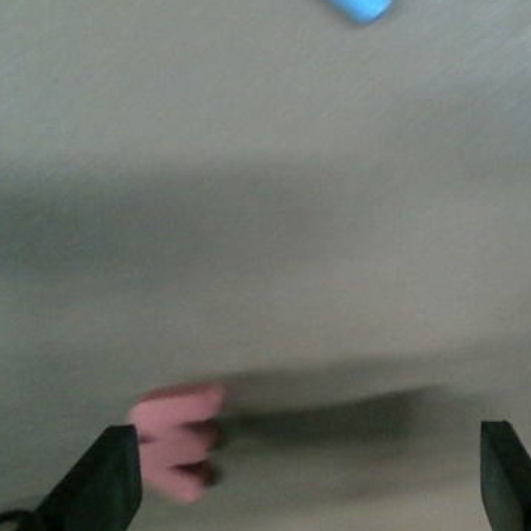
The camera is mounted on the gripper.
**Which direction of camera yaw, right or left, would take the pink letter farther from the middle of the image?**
right

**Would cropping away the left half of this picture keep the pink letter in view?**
no

